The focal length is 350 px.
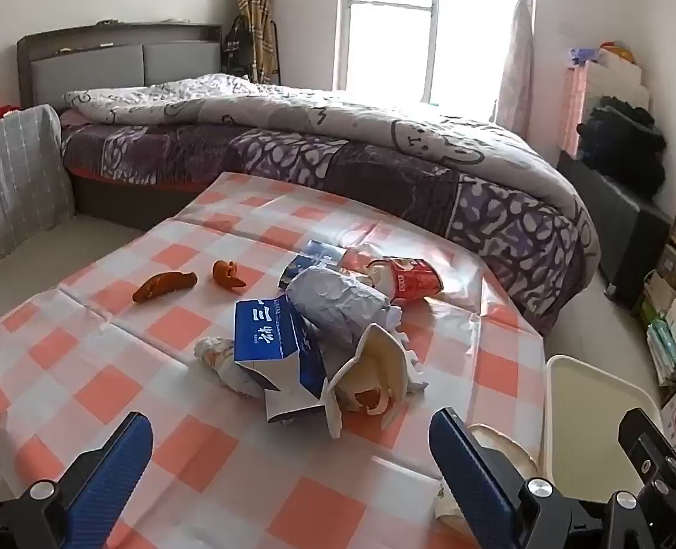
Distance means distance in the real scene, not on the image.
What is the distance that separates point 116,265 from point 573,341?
114.2 cm

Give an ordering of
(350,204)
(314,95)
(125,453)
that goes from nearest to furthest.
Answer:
(125,453) < (350,204) < (314,95)

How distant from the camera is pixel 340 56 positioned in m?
2.528

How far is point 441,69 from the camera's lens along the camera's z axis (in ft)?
7.696

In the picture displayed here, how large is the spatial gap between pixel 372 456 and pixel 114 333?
31.1cm

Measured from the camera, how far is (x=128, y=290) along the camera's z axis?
0.412 meters

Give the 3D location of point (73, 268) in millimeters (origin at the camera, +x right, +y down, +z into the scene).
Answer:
(-850, -46, 919)

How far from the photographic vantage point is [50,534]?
0.037m

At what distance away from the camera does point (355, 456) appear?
0.268m

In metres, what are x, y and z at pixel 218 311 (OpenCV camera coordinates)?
(-0.140, 0.043, 0.400)

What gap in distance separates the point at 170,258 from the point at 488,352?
17.89 inches

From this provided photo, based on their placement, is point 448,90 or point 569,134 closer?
point 569,134

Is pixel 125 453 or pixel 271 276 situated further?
pixel 271 276

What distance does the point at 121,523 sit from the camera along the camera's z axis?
0.178 meters

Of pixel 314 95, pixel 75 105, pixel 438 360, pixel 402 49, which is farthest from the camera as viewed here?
pixel 402 49

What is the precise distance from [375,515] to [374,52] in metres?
3.012

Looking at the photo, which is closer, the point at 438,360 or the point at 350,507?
the point at 350,507

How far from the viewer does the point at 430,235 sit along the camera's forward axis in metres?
0.646

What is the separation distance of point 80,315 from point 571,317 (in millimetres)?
1270

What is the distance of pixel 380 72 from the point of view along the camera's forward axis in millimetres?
2541

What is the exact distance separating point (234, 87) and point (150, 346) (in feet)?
6.541

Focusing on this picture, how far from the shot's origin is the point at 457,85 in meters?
2.373

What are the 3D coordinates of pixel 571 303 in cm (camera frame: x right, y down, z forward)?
(83.4, 7.3, 105.6)
